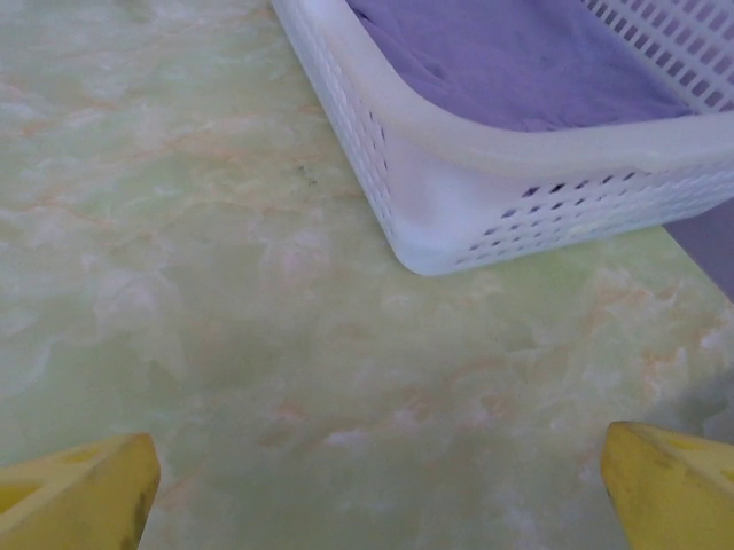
Range to the purple cloth at (505, 57)?
A) 555 mm
B) 277 mm
B
How far is the white plastic basket at (505, 149) from point (207, 509)?
A) 76 mm
B) 41 mm
C) 142 mm
C
Which of point (40, 38) and the white plastic basket at (505, 149) is the camera farther from?
A) point (40, 38)
B) the white plastic basket at (505, 149)
A
